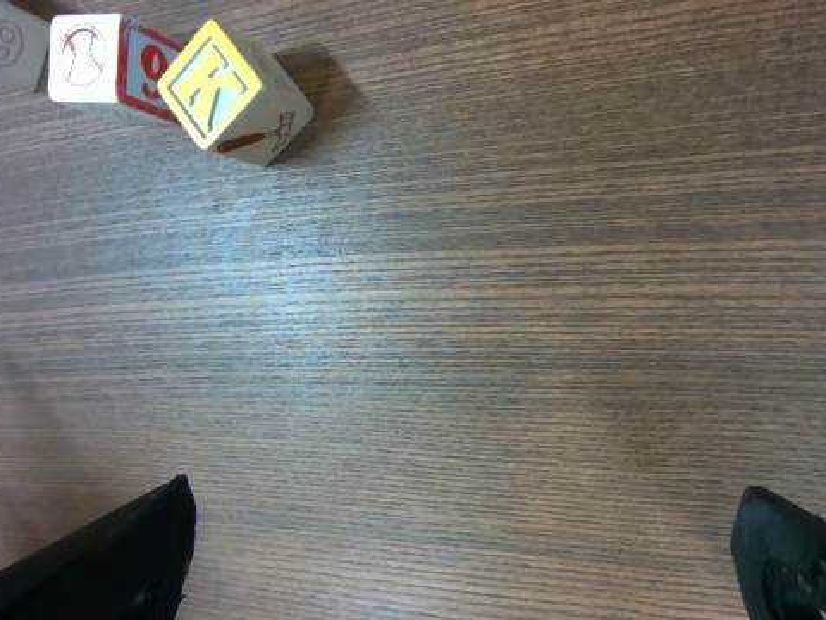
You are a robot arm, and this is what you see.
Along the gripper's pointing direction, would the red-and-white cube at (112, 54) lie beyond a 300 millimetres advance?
nope
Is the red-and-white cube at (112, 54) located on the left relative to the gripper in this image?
yep
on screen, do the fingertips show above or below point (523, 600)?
above
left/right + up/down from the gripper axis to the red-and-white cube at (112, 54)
left 118 millimetres, up 72 millimetres
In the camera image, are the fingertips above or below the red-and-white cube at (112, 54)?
below
